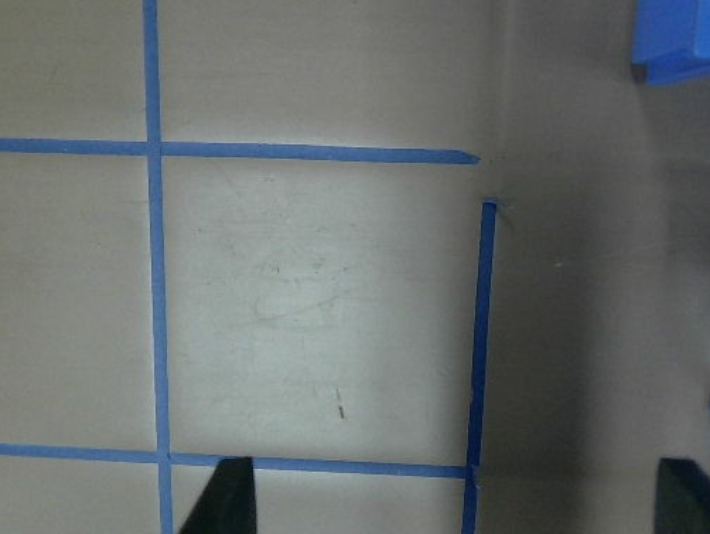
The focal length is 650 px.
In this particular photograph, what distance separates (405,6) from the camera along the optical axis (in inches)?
17.54

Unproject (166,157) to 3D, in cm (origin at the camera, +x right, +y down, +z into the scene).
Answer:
(-13.6, -7.9, 48.1)

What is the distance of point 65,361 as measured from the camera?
0.517 meters

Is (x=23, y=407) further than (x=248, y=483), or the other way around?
(x=23, y=407)

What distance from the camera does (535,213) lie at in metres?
0.462

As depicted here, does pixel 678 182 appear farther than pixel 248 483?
Yes

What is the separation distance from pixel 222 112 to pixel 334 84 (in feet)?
0.271

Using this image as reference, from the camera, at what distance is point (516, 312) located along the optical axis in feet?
1.562

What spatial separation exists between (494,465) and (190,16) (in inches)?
15.61

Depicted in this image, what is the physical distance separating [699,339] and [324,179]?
0.975ft

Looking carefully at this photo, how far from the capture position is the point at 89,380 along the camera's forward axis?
20.41 inches

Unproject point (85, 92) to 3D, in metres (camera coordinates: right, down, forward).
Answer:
(-0.192, -0.125, 0.478)

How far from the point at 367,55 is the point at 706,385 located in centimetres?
34.5

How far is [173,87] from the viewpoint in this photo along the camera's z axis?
471 millimetres

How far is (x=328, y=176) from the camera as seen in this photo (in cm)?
47.2

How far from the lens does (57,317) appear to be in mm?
511

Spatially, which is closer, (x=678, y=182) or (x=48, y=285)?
(x=678, y=182)

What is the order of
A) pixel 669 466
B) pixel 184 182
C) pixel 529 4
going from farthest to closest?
1. pixel 184 182
2. pixel 529 4
3. pixel 669 466

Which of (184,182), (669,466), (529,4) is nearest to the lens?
(669,466)

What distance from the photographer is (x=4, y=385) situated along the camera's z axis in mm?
526

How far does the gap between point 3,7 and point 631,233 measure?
472mm

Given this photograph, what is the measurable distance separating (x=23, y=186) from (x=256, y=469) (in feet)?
0.905

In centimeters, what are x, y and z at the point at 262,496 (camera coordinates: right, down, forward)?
(-7.3, 18.1, 52.3)
